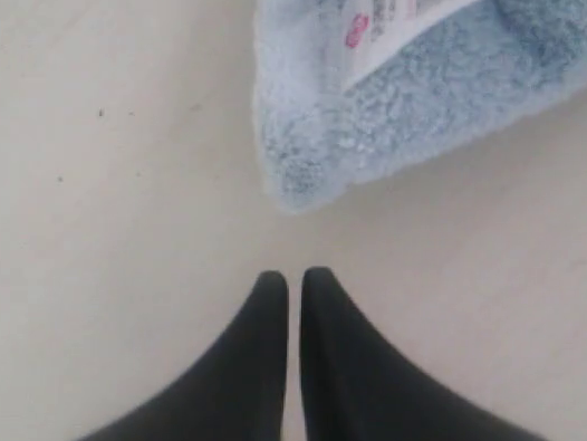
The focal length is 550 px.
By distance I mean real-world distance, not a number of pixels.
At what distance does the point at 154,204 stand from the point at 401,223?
73mm

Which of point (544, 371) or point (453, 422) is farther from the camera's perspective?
point (544, 371)

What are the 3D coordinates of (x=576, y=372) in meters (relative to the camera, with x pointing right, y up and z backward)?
(0.083, -0.044, -0.165)

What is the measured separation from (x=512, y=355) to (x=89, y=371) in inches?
5.12

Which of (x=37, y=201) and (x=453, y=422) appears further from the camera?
(x=37, y=201)

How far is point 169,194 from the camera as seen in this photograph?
0.534 feet

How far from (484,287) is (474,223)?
0.063 ft

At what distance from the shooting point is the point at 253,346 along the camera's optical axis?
84 mm

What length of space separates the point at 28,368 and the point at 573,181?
6.87 inches

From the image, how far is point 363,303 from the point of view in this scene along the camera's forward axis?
0.167 m

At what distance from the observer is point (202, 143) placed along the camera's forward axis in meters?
0.158

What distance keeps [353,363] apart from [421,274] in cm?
9.0

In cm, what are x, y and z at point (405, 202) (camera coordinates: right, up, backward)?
(3.3, 0.5, -16.0)

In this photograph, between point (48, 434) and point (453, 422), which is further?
point (48, 434)

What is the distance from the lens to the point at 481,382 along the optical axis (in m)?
0.168

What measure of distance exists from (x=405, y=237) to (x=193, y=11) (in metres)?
0.088

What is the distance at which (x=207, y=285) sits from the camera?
16.9cm

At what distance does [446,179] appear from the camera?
15.8cm

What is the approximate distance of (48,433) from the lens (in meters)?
0.184

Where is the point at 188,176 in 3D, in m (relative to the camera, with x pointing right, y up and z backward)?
(-0.031, 0.013, -0.161)

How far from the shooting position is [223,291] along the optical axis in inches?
6.67
